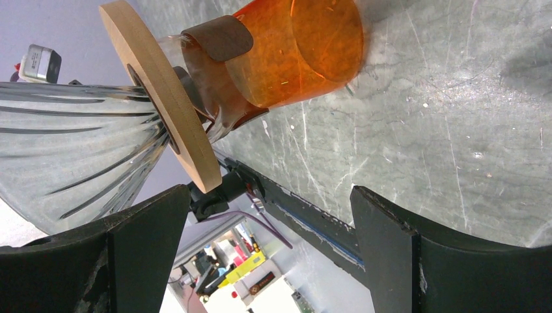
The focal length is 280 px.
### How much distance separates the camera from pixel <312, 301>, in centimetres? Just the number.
81.1

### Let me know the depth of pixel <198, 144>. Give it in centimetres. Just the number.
13.4

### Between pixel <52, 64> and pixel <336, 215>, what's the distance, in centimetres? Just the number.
42.6

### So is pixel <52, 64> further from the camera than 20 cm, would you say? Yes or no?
yes

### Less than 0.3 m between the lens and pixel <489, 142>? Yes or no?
yes

